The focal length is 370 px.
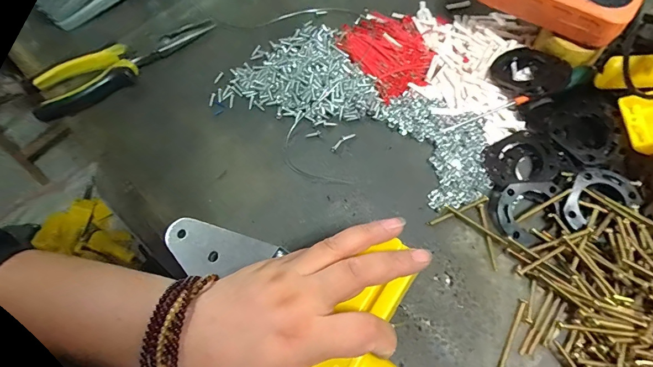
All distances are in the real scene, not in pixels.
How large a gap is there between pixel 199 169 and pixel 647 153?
1.244 feet

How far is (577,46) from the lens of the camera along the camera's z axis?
0.330 metres

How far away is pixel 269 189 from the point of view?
32.8cm

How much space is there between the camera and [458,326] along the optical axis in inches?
10.68

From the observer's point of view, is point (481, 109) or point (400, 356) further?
point (481, 109)

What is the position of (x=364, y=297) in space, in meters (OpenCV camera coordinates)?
(0.025, 0.074, 0.237)

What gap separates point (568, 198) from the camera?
29.6cm

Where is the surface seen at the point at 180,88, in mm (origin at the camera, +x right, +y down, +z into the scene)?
(-150, -97, 376)

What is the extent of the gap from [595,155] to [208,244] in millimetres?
332

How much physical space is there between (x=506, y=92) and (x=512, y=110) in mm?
19

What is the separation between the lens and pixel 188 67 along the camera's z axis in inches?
14.99

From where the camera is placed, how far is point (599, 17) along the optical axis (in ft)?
0.985

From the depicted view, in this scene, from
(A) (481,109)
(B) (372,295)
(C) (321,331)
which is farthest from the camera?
(A) (481,109)

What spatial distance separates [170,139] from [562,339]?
0.376 metres

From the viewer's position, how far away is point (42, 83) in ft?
1.207

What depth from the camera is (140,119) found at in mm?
382

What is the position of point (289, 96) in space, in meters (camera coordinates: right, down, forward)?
(-0.036, -0.084, 0.354)

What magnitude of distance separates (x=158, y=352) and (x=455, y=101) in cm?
31.2

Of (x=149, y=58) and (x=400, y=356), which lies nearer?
(x=400, y=356)

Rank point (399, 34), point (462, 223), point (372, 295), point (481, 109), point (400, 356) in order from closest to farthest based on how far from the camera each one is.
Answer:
1. point (372, 295)
2. point (400, 356)
3. point (462, 223)
4. point (481, 109)
5. point (399, 34)

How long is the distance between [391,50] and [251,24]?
16.9 centimetres

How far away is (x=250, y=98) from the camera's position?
36.0 centimetres

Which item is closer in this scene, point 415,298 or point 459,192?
point 415,298
